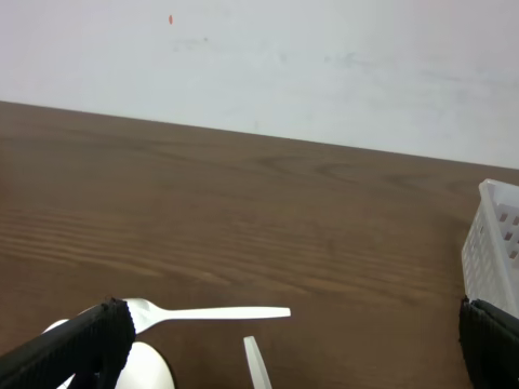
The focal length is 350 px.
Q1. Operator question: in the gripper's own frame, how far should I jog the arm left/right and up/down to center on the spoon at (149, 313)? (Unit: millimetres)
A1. Left by 113 mm, then down by 135 mm

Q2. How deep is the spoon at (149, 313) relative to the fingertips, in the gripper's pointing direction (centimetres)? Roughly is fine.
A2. Around 14 cm

